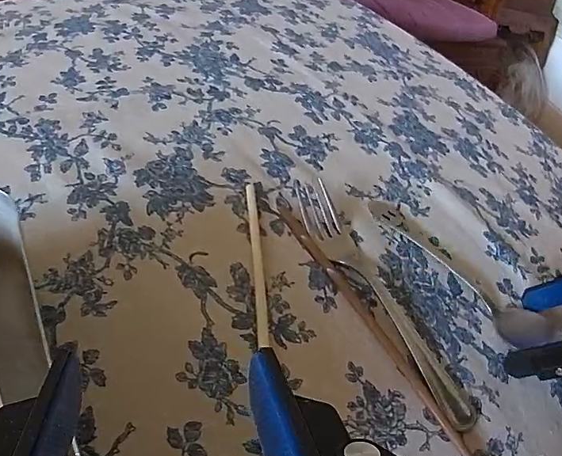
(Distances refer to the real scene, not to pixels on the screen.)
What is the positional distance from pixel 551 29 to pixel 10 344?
6.486 feet

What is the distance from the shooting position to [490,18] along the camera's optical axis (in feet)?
4.08

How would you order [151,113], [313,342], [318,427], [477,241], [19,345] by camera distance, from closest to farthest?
[318,427], [19,345], [313,342], [477,241], [151,113]

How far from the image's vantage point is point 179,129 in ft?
1.20

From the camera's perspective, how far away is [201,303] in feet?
0.83

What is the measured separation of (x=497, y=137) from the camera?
463 millimetres

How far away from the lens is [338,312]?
10.54 inches

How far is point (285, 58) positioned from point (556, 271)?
1.086ft

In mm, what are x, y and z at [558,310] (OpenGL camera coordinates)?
(200, -55, -303)

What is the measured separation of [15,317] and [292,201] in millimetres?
189

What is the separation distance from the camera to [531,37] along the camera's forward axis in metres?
1.55

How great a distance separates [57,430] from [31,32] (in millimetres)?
513

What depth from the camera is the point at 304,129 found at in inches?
15.52

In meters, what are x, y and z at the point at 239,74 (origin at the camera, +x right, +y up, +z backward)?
(-0.035, 0.147, -0.450)

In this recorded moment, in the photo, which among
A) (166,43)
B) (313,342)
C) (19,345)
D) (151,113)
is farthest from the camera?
(166,43)

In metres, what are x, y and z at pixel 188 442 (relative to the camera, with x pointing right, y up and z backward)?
(-0.038, -0.095, -0.198)

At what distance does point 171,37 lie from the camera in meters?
0.49

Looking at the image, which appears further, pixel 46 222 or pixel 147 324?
pixel 46 222

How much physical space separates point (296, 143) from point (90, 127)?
16.0 centimetres

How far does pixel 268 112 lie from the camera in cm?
40.3

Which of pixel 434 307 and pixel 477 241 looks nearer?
pixel 434 307

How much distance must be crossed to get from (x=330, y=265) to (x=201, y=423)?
0.12 metres

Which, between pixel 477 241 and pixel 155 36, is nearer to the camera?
pixel 477 241
